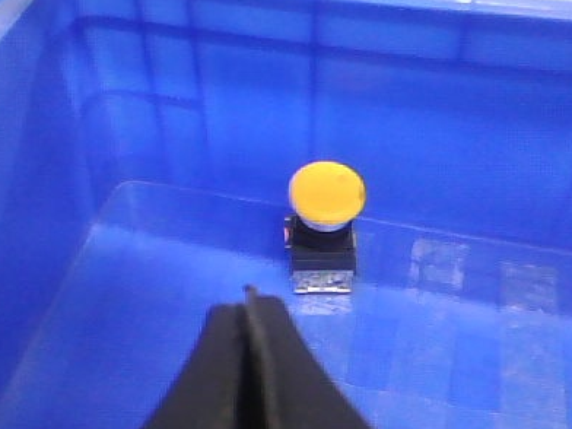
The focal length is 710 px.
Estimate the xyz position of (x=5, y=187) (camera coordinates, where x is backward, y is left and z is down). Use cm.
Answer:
(-32.5, 13.0, -1.2)

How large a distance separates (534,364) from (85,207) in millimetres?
255

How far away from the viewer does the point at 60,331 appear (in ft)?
1.249

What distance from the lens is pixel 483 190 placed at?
0.384 metres

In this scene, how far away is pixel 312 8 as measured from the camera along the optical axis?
31.9 cm

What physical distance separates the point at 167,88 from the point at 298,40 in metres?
0.084

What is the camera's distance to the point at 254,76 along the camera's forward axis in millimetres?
359

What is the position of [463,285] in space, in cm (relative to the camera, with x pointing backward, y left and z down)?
(-39.6, -9.5, 3.7)

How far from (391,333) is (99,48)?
0.213 meters

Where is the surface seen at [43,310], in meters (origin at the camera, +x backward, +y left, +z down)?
(-0.383, 0.130, 0.051)

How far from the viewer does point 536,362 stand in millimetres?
369

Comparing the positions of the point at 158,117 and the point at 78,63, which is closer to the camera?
the point at 78,63

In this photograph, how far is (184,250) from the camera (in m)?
0.414

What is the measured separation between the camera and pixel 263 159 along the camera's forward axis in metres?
0.405

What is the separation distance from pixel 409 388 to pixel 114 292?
164 mm

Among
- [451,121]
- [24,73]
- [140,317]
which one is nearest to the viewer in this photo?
[24,73]

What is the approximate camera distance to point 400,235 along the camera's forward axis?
416 millimetres

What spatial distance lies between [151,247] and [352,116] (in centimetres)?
14.1

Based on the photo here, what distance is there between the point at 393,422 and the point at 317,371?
0.904 feet

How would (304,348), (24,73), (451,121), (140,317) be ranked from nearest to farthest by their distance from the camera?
(304,348)
(24,73)
(451,121)
(140,317)

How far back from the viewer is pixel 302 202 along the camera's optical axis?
0.342m

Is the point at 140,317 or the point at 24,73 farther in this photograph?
the point at 140,317

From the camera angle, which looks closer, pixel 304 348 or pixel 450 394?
pixel 304 348
